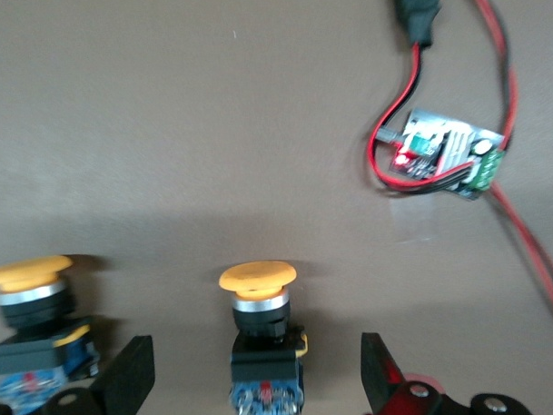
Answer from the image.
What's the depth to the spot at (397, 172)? It's roughly 18.7 centimetres from the lens.
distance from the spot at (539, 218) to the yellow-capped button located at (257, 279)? Roughly 15.6 centimetres.
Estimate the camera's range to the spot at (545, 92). 18.6 centimetres, roughly.
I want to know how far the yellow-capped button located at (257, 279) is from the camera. About 17.0 centimetres from the camera.
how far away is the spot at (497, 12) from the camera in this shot About 18.6 centimetres.
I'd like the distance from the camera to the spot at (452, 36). 18.8 centimetres from the camera.
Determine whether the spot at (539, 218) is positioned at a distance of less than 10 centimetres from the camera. No.
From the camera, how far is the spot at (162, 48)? It's 19.6 centimetres away.
